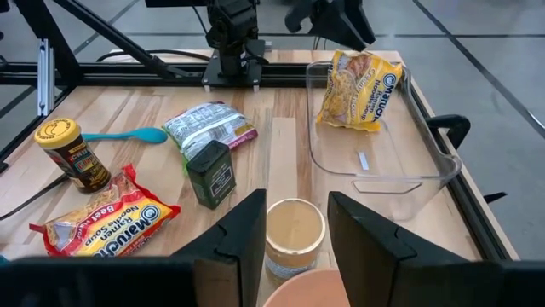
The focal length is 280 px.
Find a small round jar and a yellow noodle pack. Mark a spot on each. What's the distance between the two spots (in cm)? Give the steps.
Small round jar: pixel (294, 230), depth ~ 25.2 cm
Yellow noodle pack: pixel (358, 78), depth ~ 45.4 cm
Difference in the image plane ~ 22.9 cm
Depth difference = 45.4 - 25.2 = 20.2 cm
Distance = sqrt(difference in the image plane**2 + depth difference**2) = sqrt(22.9**2 + 20.2**2) = 30.5 cm
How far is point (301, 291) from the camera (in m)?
0.261
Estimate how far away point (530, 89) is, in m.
2.143
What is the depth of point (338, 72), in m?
0.460
